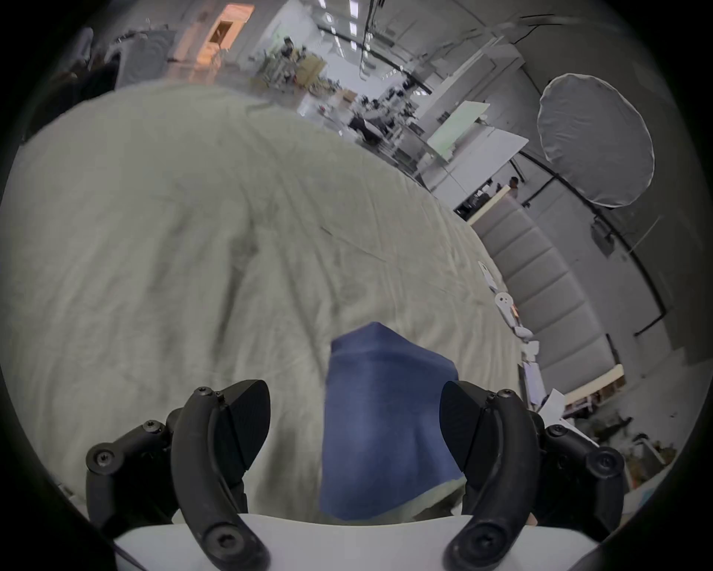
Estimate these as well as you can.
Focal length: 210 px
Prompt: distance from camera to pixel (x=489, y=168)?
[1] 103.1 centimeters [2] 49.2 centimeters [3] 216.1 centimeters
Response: [3]

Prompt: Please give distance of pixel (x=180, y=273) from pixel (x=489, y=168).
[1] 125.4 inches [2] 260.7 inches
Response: [1]

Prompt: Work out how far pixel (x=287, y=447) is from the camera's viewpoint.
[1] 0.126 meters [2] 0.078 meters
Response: [1]

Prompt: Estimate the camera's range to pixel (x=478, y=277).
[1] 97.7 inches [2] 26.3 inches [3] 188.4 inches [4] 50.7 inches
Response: [2]

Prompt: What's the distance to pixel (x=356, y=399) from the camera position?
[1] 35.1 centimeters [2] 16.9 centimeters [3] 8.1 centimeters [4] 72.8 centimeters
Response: [2]

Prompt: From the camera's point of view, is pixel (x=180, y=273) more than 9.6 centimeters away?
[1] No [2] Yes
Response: [2]

